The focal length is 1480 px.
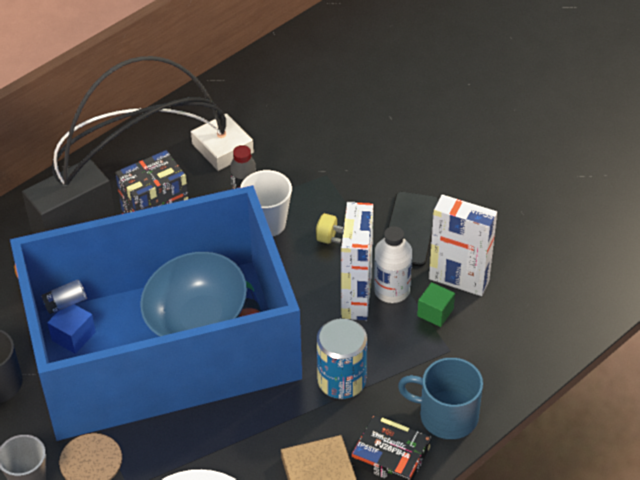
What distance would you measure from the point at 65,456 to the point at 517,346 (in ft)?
2.33

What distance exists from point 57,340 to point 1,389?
126 millimetres

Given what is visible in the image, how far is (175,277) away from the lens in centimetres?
229.6

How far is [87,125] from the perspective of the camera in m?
2.58

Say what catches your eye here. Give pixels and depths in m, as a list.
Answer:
- charger (328, 229): 2.414 m
- bottle (392, 266): 2.293 m

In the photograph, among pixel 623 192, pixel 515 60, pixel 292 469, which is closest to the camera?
pixel 292 469

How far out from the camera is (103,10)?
154.16 inches

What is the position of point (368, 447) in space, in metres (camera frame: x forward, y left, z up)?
(2.148, -0.070, -0.301)

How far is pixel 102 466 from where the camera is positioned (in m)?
2.16

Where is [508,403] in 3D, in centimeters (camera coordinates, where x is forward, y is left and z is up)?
(223.3, -28.5, -24.7)

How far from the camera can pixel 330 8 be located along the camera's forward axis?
2837 millimetres

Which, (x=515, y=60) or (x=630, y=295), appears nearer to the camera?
(x=630, y=295)

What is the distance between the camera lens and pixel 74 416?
2.17 m

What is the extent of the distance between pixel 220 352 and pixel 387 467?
0.963 feet

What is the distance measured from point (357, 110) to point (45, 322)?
69.3cm

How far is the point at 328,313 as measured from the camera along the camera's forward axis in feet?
7.71

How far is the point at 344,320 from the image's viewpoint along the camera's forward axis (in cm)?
220.0
